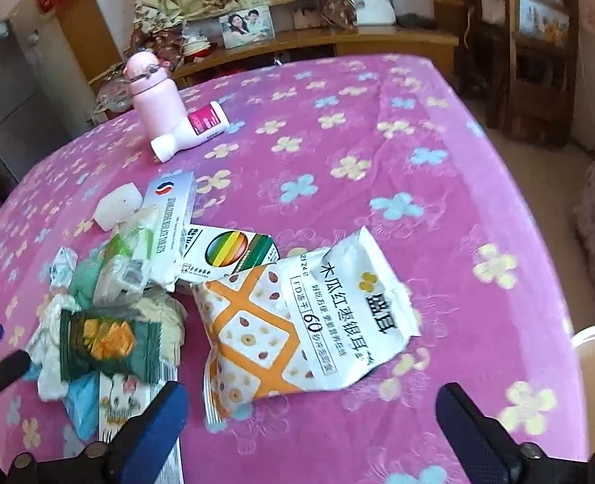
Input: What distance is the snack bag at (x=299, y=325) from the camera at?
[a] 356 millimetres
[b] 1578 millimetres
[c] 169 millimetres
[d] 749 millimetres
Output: [c]
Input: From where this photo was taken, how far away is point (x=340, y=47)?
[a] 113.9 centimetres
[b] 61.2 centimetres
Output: [a]
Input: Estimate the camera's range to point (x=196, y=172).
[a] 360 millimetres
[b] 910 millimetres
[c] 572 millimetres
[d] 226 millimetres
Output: [a]
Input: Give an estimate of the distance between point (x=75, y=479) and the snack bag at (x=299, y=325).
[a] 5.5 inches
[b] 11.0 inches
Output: [a]
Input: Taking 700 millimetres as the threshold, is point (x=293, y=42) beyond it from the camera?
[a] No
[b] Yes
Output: [b]
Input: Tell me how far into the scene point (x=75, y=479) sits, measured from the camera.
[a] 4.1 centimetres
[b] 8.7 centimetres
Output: [a]
